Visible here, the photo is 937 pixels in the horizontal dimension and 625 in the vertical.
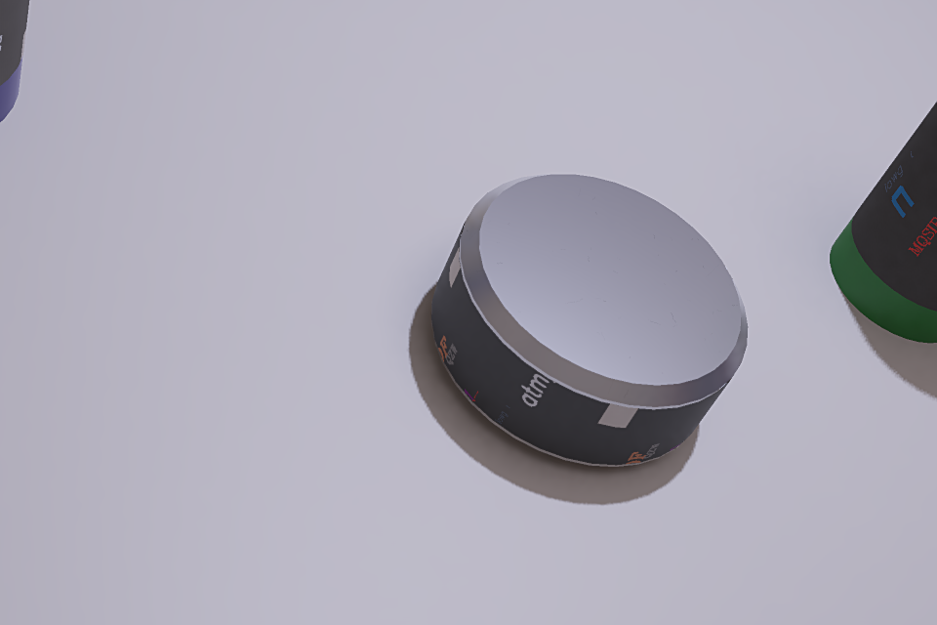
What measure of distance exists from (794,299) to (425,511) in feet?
0.54

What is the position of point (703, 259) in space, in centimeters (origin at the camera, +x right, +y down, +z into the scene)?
(6.7, -1.5, 39.5)

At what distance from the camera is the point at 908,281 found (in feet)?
1.46

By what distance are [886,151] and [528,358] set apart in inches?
9.46

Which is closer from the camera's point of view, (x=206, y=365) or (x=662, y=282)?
(x=206, y=365)

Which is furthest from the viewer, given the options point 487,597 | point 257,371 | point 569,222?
point 569,222

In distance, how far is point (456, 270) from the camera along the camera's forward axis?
37.2 cm

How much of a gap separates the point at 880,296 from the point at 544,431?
0.489 ft

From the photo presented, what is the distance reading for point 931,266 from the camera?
0.44 metres

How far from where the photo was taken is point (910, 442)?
1.395 ft

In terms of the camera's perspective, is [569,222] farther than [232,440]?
Yes

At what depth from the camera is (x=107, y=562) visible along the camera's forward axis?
31.3 cm

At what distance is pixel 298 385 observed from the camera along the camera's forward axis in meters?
0.36

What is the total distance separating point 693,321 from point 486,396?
0.06 m

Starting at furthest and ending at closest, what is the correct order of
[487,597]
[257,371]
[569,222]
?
[569,222] → [257,371] → [487,597]

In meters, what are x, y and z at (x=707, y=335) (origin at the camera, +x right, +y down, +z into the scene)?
(0.064, 0.006, 0.374)

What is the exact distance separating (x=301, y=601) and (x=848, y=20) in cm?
38.4

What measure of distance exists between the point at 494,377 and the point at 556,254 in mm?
40

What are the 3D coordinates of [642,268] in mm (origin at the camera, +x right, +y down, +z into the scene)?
(48, -12, 384)

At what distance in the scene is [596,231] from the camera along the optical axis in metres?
0.39

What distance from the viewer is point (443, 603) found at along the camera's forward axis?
13.16 inches

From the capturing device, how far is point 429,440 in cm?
36.6

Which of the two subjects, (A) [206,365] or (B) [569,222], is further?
(B) [569,222]
